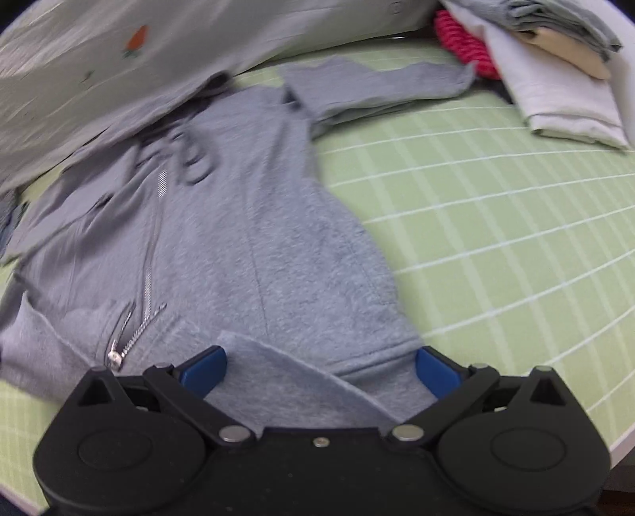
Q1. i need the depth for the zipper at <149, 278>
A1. 184 mm

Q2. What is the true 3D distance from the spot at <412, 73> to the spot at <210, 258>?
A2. 373 mm

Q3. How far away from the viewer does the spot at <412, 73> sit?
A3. 334 mm

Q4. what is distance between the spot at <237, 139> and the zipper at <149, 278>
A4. 176 mm

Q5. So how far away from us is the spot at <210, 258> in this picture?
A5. 184 mm

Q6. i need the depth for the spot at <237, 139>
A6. 278 mm

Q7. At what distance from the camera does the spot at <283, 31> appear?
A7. 356 mm

